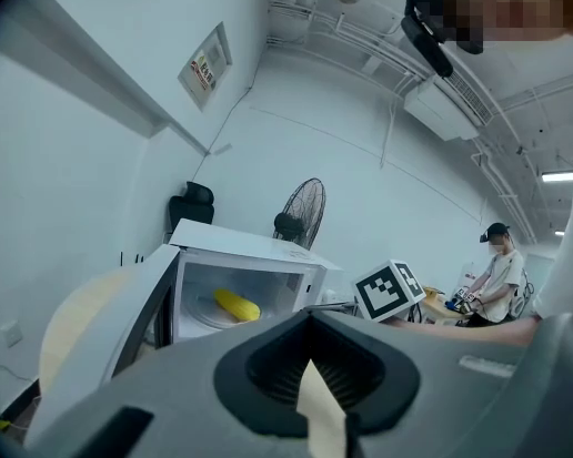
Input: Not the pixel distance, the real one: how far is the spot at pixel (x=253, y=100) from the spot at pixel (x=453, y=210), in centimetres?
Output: 320.5
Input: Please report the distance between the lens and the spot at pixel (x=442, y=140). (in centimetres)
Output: 174.9
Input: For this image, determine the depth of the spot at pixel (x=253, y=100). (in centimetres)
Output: 160.0
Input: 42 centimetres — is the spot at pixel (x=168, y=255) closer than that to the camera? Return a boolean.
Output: true
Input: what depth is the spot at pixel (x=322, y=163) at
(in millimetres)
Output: 1711
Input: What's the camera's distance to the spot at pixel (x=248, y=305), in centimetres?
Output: 42.7
